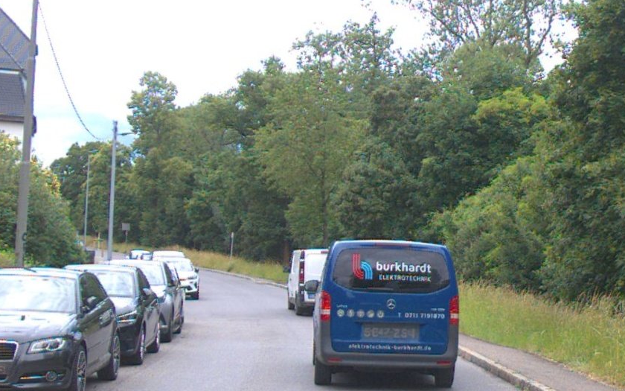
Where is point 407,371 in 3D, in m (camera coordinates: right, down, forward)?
(1.15, 2.05, 14.66)

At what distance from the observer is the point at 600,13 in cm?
2680

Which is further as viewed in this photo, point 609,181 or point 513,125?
point 513,125

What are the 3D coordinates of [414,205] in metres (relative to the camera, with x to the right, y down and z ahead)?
(5.37, 0.49, 63.75)

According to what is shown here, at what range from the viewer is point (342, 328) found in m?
14.8

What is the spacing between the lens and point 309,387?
15206 millimetres

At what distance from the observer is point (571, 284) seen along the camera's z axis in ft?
97.1

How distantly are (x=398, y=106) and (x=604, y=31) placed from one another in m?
35.7

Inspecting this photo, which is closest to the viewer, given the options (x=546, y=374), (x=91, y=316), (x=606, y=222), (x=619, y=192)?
(x=91, y=316)

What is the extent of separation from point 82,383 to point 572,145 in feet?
57.8

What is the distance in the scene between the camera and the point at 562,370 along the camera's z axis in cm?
1880

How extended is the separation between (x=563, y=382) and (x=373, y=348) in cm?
310

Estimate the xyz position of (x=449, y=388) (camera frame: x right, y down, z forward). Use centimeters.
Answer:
(175, 238, 1540)

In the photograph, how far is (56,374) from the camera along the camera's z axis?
525 inches

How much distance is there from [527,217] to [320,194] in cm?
3919

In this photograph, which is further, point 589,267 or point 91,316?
point 589,267

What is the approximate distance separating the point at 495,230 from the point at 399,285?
27755 millimetres

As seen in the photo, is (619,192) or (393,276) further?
(619,192)

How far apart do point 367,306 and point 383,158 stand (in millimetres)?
48238

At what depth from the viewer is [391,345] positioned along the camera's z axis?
1471 cm

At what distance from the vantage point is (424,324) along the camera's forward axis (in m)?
14.7

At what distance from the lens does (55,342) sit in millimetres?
13358

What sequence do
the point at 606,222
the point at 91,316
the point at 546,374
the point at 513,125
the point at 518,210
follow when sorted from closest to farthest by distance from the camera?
the point at 91,316, the point at 546,374, the point at 606,222, the point at 518,210, the point at 513,125
